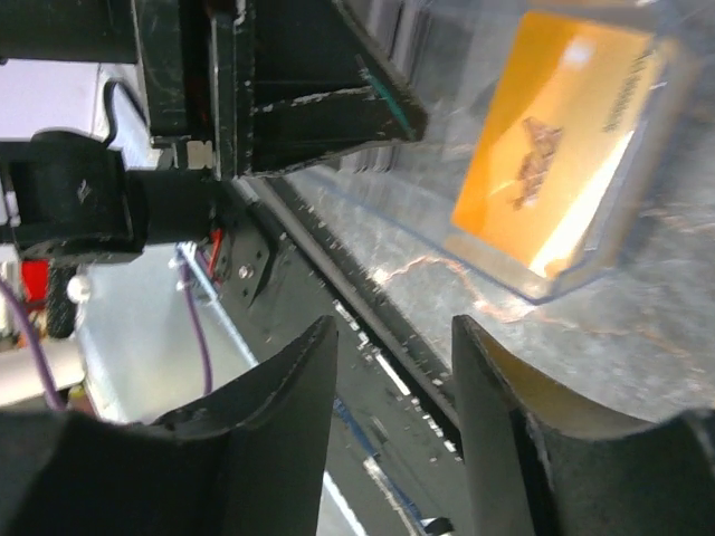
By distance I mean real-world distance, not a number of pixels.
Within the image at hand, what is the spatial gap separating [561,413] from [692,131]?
15.0 centimetres

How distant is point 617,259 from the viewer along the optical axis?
0.19 meters

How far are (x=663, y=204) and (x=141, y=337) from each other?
0.59 m

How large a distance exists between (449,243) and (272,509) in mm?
196

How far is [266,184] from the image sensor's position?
1.235ft

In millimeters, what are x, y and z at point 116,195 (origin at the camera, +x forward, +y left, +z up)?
(352, 168, 51)

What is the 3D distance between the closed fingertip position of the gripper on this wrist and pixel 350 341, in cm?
18.0

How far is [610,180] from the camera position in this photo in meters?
0.15

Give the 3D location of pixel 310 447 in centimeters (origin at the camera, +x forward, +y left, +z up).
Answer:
(10.4, 1.0, -3.8)

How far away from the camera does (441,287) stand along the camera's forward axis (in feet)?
0.86

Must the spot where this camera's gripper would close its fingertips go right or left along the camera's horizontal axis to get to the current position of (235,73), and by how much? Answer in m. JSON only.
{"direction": "left", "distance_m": 0.045}

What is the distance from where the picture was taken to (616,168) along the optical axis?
153mm

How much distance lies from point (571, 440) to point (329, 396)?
0.298 ft

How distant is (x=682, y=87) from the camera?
6.58 inches

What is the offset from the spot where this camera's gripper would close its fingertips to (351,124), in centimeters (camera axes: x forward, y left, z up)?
(2.6, 1.4, 7.0)

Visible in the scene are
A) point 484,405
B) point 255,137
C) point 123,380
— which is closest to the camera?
point 484,405

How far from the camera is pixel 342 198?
31.4 centimetres

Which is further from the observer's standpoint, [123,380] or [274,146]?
[123,380]

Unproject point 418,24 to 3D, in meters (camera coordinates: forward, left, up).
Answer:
(0.252, -0.033, 0.129)

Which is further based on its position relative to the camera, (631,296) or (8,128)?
(8,128)

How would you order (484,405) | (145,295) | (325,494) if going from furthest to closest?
(145,295) → (325,494) → (484,405)

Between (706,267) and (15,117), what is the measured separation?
0.70m

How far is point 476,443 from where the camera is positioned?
0.345 feet

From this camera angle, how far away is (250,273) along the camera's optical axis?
0.39m

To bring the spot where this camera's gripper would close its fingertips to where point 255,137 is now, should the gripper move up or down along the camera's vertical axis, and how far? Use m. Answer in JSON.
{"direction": "up", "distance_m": 0.060}

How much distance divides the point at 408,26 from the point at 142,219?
9.42 inches

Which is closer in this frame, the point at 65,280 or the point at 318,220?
the point at 318,220
